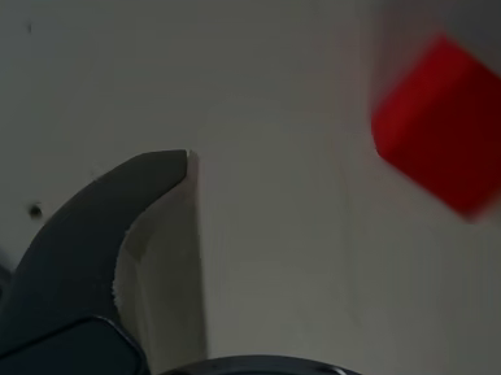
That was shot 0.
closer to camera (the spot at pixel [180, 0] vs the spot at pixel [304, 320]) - the spot at pixel [180, 0]
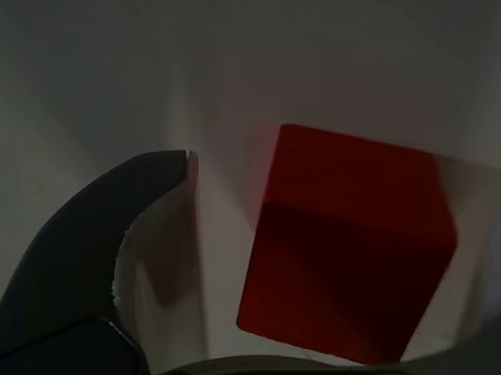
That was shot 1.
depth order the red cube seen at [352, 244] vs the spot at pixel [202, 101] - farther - the spot at pixel [202, 101]
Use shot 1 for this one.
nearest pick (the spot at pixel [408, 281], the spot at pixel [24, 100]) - the spot at pixel [408, 281]
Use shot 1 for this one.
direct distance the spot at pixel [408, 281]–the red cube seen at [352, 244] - 1.4cm
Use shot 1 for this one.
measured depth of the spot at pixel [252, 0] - 12.7cm
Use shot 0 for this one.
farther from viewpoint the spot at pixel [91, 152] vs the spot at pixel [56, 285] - the spot at pixel [91, 152]
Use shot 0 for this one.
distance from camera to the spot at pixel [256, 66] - 20.7cm
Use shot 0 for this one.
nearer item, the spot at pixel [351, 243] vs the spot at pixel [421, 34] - the spot at pixel [421, 34]
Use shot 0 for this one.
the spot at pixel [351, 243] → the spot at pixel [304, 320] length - 5.1cm
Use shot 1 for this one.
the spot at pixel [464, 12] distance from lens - 12.2cm
